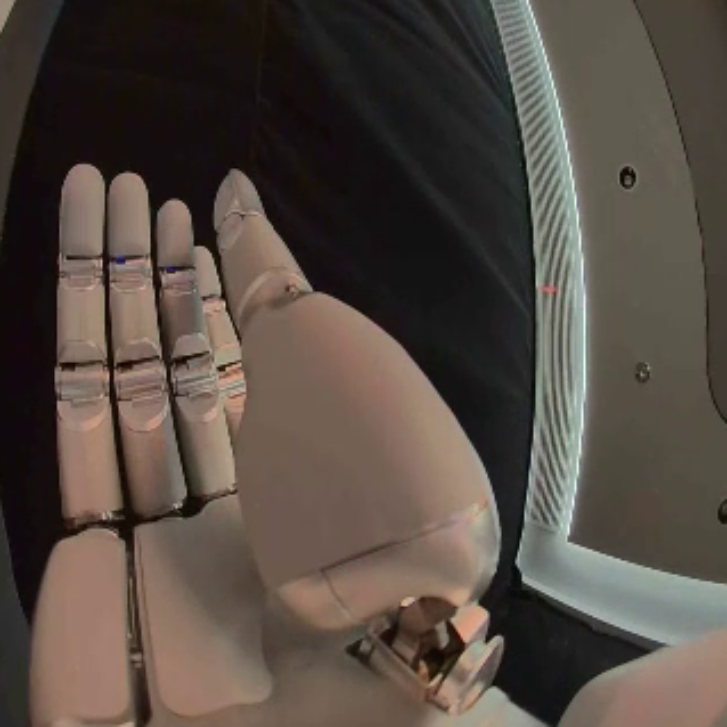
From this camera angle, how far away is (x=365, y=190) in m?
0.668

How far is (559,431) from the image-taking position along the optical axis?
1259 millimetres

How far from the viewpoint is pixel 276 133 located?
1.725 ft

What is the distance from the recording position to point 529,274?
122.6 centimetres

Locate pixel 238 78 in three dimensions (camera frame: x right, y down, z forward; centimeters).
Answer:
(-23.0, -45.5, 46.2)

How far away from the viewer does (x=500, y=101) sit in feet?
3.683

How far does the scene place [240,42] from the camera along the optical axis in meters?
0.455

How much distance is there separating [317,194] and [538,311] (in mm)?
1110

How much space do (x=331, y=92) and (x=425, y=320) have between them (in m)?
0.511

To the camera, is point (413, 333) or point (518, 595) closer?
point (413, 333)

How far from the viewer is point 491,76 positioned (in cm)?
109.0

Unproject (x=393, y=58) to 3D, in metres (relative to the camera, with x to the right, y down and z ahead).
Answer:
(0.125, -0.693, 0.715)

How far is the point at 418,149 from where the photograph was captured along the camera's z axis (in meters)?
0.775

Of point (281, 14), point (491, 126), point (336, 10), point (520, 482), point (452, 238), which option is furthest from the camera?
point (520, 482)

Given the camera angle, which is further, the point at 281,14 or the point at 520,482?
the point at 520,482

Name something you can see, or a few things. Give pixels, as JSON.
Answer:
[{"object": "table", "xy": [188, 60]}]

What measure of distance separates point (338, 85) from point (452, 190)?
0.432 meters

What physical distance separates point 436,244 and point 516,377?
59.5 cm
